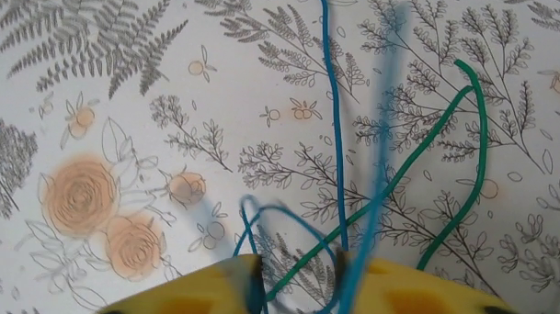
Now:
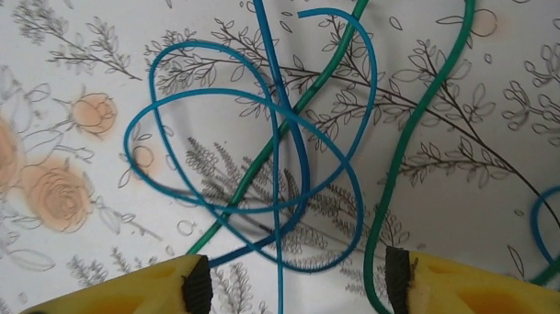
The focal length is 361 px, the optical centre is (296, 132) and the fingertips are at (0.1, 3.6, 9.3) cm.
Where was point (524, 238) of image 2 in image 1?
out of view
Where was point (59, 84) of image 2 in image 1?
[166, 159]
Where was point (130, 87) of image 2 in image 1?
[221, 175]
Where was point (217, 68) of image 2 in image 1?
[292, 177]
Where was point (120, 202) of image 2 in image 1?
[184, 264]
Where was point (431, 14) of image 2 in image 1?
[453, 174]
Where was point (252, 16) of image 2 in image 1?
[326, 146]
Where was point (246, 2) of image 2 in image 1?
[324, 136]
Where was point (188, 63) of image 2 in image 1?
[272, 168]
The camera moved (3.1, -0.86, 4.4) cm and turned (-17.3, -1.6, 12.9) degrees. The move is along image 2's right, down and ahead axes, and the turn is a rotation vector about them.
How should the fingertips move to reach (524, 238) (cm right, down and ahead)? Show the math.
In image 1: out of view, so can't triangulate
Depth ~ 12.1 cm
Right of the camera ~ 7.8 cm
Down from the camera ~ 3.6 cm
Offset = (right, down, depth) - fingertips = (7.8, 3.6, 12.1) - (0.1, 3.6, 9.3) = (7.7, 0.0, 2.8) cm
Would the fingertips close on that exact spot? no
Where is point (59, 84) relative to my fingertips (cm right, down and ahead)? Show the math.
In image 1: (166, 159)
Lens distortion: small
With the camera's turn undone = (166, 159) rotated by (17.3, 1.6, -12.9) degrees = (173, 78)
Shift in x = 173 - 59 = 114 px
Pixels from centre = 173 - 296 = -123 px
Depth = (focal length * move right - pixels from centre * move ahead) / shift = (361 * 3.1 - (-123) * 4.4) / 114 = (1119.1 - (-541.2)) / 114 = 1660.3 / 114 = 14.6 cm
Right of the camera = (x - centre x) * depth / focal length = (59 - 296) * 14.6 / 361 = -9.6 cm
Down from the camera = (y - centre y) * depth / focal length = (84 - 132) * 14.6 / 361 = -1.9 cm
Offset = (right, down, depth) - fingertips = (-9.6, -1.9, 14.6) - (0.1, 3.6, 9.3) = (-9.7, -5.5, 5.3) cm
Would the fingertips close on that exact spot? no
